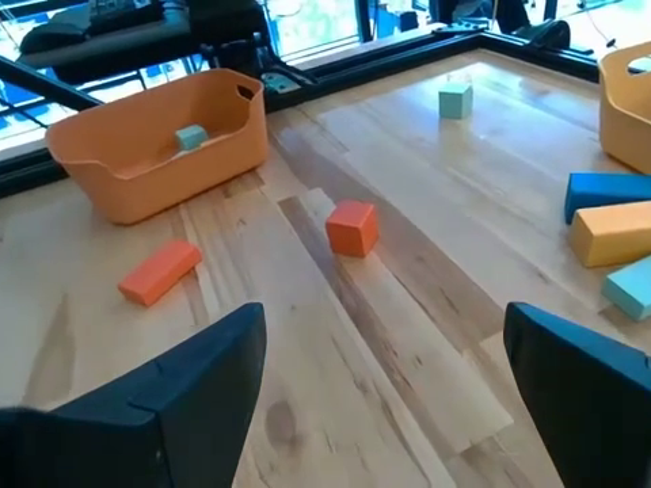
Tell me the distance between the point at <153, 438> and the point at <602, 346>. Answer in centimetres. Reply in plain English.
The distance is about 7.5cm.
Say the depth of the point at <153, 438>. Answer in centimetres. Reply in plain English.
Close to 6.0cm.
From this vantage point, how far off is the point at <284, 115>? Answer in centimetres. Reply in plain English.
I'd say 59.3cm.
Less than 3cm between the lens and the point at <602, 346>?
No
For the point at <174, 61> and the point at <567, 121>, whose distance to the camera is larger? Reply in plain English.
The point at <174, 61>, it's more distant.
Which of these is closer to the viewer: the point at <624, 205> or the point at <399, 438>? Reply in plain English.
The nearer one is the point at <399, 438>.
